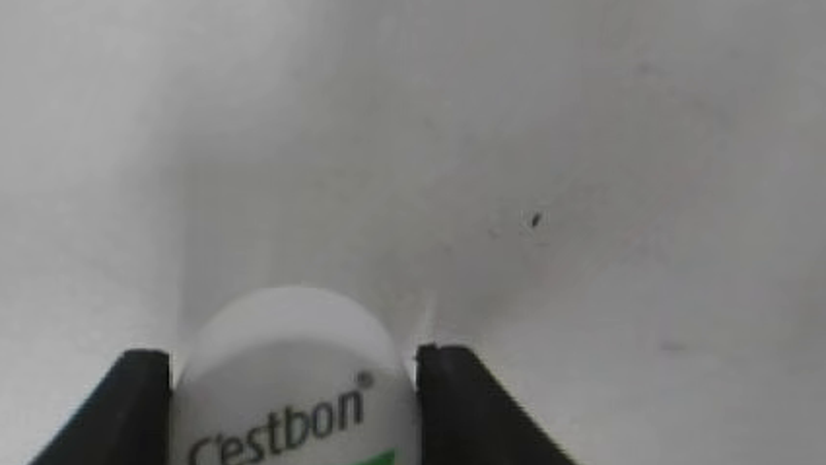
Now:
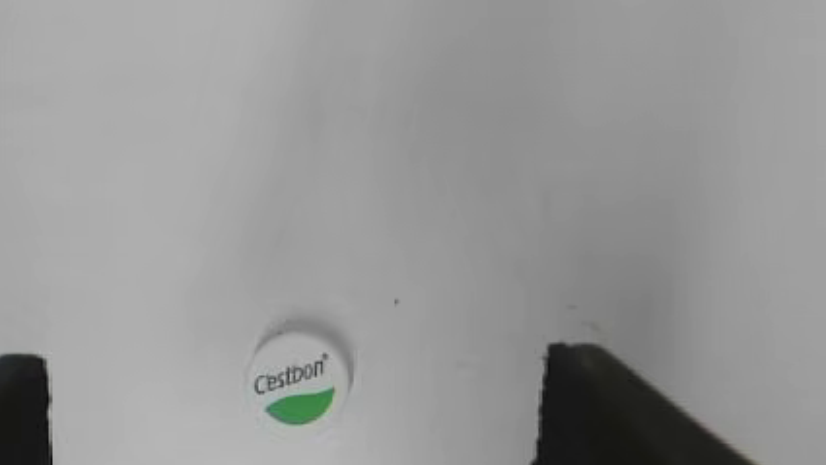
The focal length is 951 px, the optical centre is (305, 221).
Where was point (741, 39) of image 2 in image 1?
out of view
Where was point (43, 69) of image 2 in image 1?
out of view
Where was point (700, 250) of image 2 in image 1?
out of view
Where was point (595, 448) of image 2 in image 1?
on the gripper
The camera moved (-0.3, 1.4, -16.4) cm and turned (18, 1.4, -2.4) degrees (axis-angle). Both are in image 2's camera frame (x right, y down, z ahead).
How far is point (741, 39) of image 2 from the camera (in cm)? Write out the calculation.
Match in image 1: out of view, so can't triangulate
Depth by eye: about 28.1 cm
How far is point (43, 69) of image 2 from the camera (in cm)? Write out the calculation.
Match in image 1: out of view, so can't triangulate
Depth by eye: about 29.2 cm
